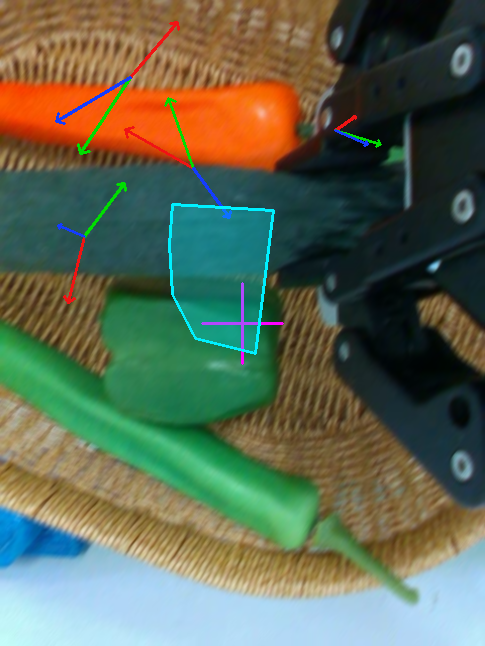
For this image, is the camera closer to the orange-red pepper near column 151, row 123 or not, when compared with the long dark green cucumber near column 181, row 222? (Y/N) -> N.
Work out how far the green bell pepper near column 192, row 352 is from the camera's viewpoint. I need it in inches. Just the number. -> 10.2
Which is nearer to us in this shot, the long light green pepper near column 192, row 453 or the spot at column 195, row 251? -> spot at column 195, row 251
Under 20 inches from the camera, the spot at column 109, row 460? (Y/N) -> Y.
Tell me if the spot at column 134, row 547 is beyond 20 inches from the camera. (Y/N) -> N.
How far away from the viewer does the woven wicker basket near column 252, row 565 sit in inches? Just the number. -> 11.4
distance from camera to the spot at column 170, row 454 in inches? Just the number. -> 11.2
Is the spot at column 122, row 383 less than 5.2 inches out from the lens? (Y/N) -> N.
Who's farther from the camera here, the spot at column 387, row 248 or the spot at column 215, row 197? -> spot at column 215, row 197
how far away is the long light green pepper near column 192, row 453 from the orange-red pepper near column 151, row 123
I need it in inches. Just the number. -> 5.9
